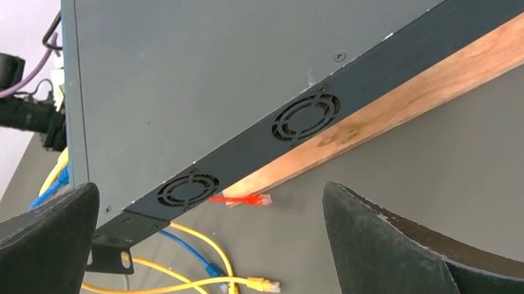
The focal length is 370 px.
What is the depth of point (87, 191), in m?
0.137
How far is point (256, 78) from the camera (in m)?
0.191
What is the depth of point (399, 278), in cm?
8.9
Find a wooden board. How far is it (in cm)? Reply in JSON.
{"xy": [497, 51], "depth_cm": 41.3}
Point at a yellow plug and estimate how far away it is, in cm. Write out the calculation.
Position in the image: (259, 284)
Edges: (247, 283), (280, 287)
Size in pixels = sqrt((280 - 247)**2 + (287 - 283)**2) = 33 px
Actual size ~ 4.1 cm
Distance = focal length * actual size / size in pixels = 370 * 4.1 / 33 = 46.0 cm
